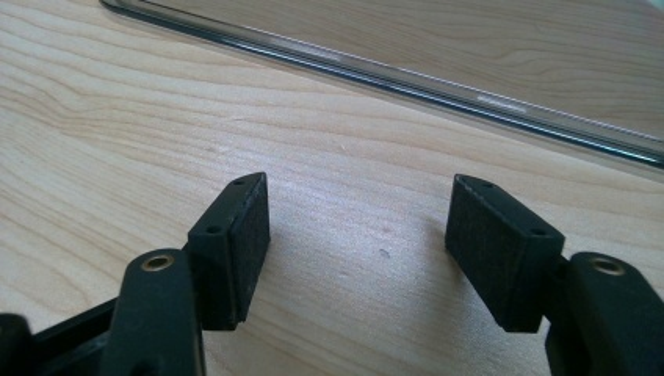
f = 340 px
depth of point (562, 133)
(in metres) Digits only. 0.123
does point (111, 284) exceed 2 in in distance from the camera yes
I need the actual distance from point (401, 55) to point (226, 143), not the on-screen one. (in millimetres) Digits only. 81
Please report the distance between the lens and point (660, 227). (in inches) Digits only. 4.2
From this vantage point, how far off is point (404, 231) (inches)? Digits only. 4.2
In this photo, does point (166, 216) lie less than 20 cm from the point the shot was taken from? yes
